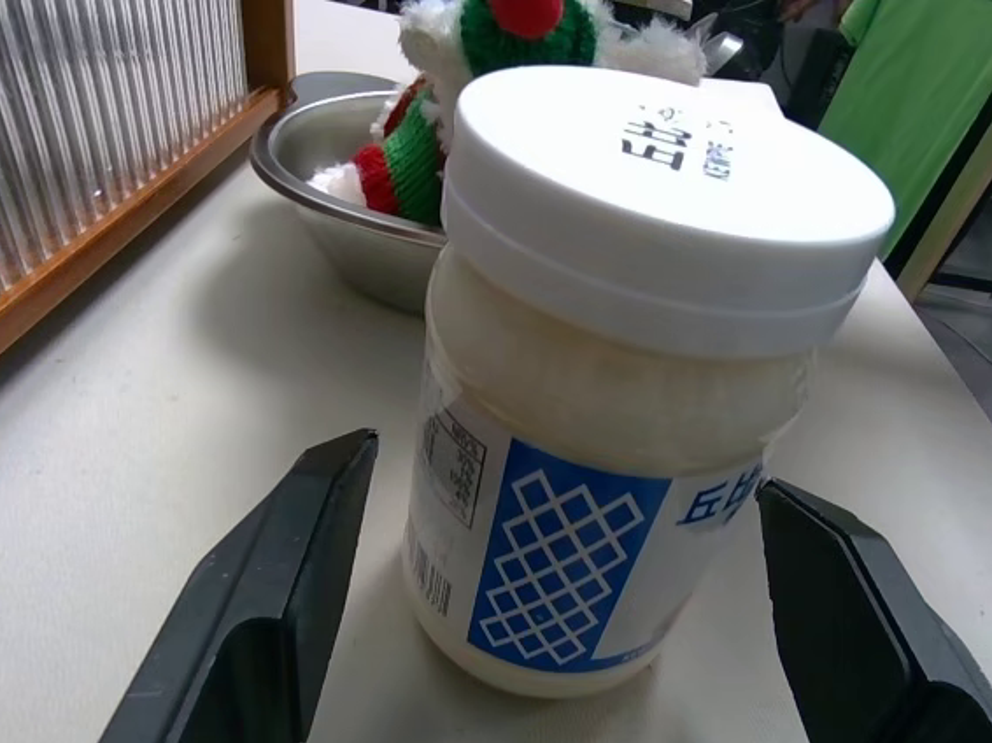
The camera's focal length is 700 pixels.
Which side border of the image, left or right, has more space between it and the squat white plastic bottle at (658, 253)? left
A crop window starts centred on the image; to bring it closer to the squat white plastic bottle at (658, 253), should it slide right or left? right
